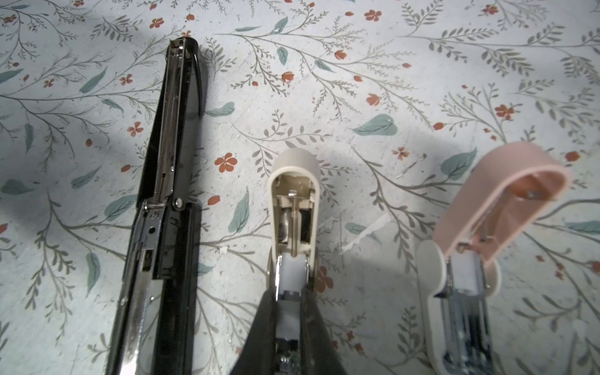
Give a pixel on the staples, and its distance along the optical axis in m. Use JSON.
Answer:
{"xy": [285, 293], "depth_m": 0.107}

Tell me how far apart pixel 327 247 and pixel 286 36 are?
19.4cm

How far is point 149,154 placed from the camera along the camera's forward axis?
14.2 centimetres

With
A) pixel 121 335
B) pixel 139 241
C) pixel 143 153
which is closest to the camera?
pixel 121 335

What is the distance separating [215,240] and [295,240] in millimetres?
66

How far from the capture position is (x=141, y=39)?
23.1 centimetres

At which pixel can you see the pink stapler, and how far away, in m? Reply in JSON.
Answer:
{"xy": [506, 201], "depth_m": 0.092}

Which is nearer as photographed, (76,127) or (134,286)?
(134,286)

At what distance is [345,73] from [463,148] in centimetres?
10.8

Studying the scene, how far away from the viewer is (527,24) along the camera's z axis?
0.618 feet

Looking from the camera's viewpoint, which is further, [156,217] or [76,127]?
[76,127]

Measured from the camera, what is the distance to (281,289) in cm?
10.7

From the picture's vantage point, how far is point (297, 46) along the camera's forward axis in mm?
205

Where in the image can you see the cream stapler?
(294, 169)

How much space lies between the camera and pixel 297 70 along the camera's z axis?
0.635 feet

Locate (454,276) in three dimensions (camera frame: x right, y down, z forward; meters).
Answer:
(0.084, 0.044, 0.106)

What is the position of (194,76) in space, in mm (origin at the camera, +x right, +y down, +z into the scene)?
(-80, -84, 178)

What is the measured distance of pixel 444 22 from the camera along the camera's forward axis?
0.652ft

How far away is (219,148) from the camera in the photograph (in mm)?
171

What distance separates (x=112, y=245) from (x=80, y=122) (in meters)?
0.124
